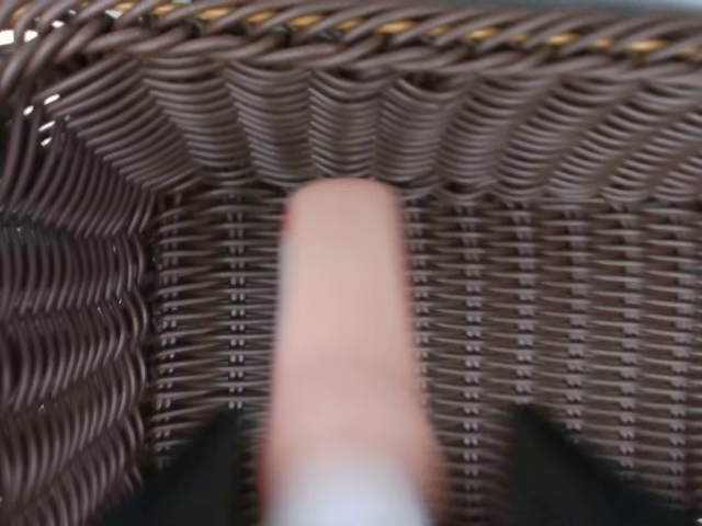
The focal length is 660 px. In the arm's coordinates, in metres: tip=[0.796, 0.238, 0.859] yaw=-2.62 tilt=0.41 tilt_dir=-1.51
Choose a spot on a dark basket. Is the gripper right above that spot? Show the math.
Dark basket: at (532, 249)
Spot straight below the gripper: (302, 337)
Gap right in the image ≈ 0.085 m
Gap up in the image ≈ 0.032 m
Image right, in the arm's axes = (cos(yaw), sin(yaw)) = (cos(-2.62), sin(-2.62)) = (-0.867, -0.498)
Image up, in the arm's axes = (-sin(yaw), cos(yaw)) = (0.498, -0.867)
Move = gap right × image right + gap up × image up = 0.085 × (-0.867, -0.498) + 0.032 × (0.498, -0.867) = (-0.058, -0.070) m
Target = tip + move = (0.796, 0.238) + (-0.058, -0.070) = (0.738, 0.168) m
Distance to move = √((-0.058)² + (-0.070)²) = 0.091 m
Lined up (within 0.02 m)? 0.091 ≥ 0.02, so no
